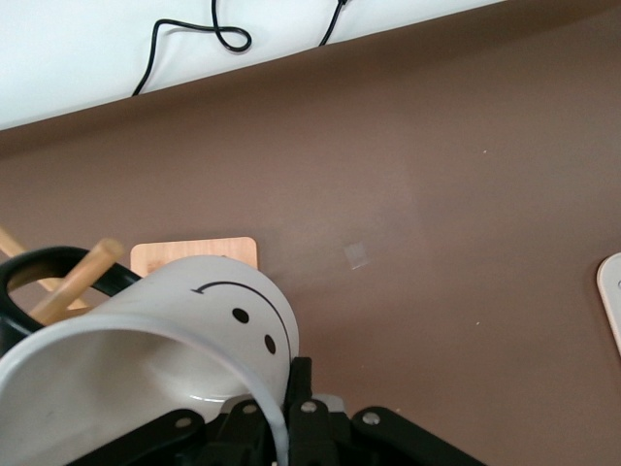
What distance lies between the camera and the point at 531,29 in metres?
0.504

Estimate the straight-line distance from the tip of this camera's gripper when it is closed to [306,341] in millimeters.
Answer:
310

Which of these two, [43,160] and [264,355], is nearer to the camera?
[264,355]

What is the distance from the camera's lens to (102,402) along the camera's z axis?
149 millimetres

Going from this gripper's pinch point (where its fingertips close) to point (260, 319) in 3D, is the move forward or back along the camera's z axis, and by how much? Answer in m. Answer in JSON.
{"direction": "back", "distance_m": 0.029}

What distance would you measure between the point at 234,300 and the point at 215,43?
48.8 cm

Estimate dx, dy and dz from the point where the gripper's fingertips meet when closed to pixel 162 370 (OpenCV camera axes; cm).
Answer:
(-6.2, 0.2, 1.6)

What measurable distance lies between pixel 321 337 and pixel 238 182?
0.224m

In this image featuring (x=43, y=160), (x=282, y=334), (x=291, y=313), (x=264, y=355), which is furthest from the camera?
(x=43, y=160)

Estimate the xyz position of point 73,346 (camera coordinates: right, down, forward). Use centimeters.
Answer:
(-8.7, 3.9, 13.5)

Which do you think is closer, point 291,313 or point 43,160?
point 291,313

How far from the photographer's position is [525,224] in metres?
0.479

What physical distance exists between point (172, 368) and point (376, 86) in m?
0.440

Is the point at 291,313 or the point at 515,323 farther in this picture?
the point at 515,323

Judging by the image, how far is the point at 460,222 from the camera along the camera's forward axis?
1.574 ft

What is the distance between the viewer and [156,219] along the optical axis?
483mm

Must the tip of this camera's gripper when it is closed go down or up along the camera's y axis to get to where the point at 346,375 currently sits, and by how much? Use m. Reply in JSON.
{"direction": "down", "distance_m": 0.108}

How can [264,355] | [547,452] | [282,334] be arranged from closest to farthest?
[264,355]
[282,334]
[547,452]

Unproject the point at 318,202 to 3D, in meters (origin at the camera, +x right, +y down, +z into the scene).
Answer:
(0.007, -0.045, 0.484)

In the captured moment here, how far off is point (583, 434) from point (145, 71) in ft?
2.386

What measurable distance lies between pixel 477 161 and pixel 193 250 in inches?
15.07

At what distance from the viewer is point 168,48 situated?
512 mm

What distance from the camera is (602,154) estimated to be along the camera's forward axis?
0.486 metres

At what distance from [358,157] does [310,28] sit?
0.638 feet

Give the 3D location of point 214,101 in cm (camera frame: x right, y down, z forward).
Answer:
(-13.1, -18.1, 49.9)

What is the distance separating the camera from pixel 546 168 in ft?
1.593

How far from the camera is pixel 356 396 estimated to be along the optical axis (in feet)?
1.509
